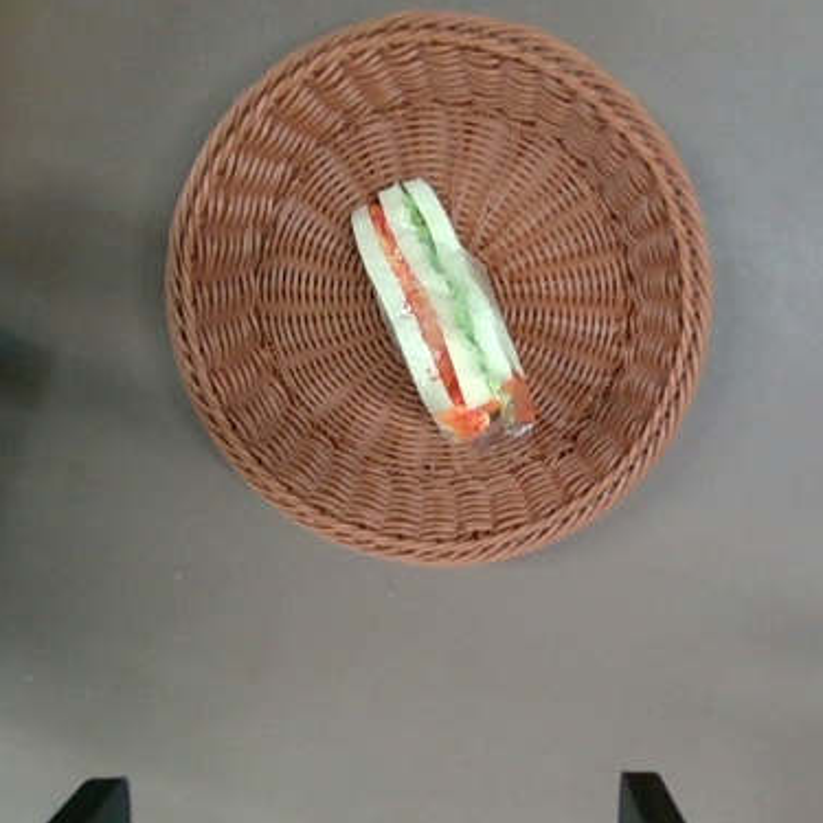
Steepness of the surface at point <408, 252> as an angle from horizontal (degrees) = 46
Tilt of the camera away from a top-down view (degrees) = 14
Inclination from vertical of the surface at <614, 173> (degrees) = 27
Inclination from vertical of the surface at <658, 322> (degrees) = 27
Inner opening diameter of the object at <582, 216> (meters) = 0.27
